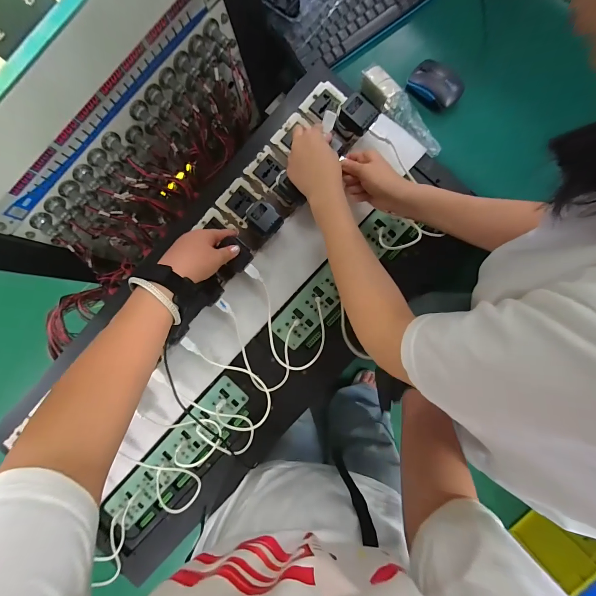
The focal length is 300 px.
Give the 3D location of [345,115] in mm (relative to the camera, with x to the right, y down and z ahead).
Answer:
(71, -270, 441)

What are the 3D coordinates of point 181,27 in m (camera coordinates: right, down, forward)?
(-0.169, -0.391, 0.431)

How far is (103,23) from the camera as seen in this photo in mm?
308

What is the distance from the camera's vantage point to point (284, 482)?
46.1cm

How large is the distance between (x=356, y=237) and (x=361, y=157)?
0.493ft

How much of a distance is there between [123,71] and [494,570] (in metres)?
0.677

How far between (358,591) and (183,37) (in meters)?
0.676

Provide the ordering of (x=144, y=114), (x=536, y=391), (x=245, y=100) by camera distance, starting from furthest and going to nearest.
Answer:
(x=245, y=100) > (x=144, y=114) > (x=536, y=391)

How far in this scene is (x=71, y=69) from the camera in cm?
31.6

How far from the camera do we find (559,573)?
3.135ft

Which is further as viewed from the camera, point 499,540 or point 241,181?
point 241,181

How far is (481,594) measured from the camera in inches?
8.25

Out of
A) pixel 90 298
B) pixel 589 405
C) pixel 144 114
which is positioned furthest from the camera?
pixel 90 298

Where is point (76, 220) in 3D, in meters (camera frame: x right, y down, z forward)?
(-0.380, -0.133, 0.509)

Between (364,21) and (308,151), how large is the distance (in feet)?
1.168

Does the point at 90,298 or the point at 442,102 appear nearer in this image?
the point at 442,102

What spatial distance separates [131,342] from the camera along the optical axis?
0.299 m

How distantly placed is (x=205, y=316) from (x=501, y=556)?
0.445 meters

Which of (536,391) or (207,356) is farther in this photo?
(207,356)

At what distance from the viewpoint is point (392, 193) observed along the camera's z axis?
0.388 metres

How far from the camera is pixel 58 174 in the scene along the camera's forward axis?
0.443m

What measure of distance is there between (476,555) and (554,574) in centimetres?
121.8

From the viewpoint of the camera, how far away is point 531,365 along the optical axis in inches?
5.35
